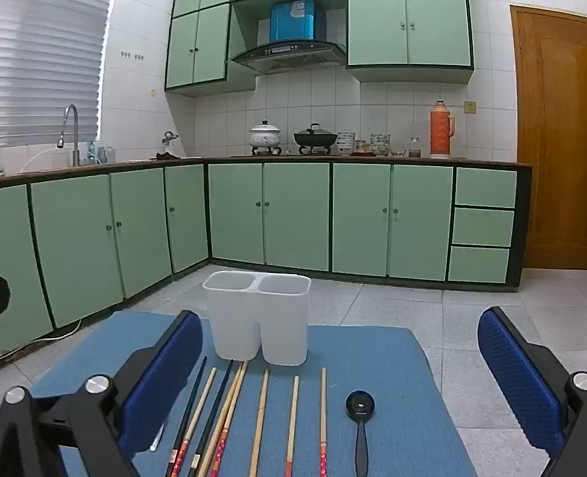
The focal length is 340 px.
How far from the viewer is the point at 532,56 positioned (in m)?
1.769

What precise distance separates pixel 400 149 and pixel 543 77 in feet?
4.168

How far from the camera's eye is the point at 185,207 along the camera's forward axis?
2.233 meters

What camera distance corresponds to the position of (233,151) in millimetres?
2886

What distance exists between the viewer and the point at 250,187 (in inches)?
89.51

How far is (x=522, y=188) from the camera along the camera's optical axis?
62.79 inches

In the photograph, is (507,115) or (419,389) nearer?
(419,389)

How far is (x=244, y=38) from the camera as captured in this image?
2396mm

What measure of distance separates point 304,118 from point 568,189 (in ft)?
7.028

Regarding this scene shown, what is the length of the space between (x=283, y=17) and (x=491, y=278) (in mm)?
2303

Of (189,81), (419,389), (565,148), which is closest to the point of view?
(419,389)

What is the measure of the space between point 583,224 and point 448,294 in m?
1.335

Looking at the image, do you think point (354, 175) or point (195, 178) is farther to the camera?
point (195, 178)

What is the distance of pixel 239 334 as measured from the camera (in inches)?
18.97

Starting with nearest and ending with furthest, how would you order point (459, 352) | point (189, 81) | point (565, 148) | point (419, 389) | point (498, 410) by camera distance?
point (419, 389), point (498, 410), point (459, 352), point (565, 148), point (189, 81)

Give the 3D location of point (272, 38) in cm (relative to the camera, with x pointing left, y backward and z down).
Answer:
(20.0, -221.6, -146.7)

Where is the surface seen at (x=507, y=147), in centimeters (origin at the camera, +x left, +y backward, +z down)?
(-151.7, -202.6, -64.1)

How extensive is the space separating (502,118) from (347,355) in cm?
228.1

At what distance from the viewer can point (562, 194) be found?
1.929 m

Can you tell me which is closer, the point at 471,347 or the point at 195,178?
the point at 471,347

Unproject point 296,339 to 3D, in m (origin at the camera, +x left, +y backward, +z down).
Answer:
(-0.002, -0.472, 0.143)

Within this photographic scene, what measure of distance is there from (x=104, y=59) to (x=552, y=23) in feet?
10.876

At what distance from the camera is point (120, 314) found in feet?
2.051
